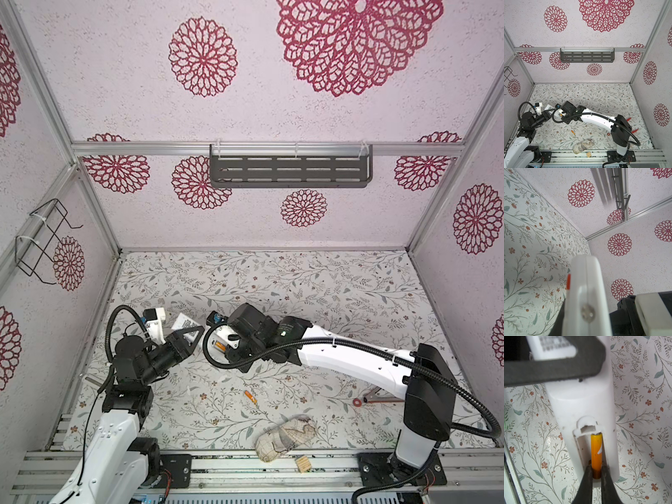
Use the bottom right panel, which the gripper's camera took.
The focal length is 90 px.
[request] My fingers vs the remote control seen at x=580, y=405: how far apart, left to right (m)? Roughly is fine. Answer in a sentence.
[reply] The left/right displacement of the remote control seen at x=580, y=405 relative to the tool tip is 0.01m left.
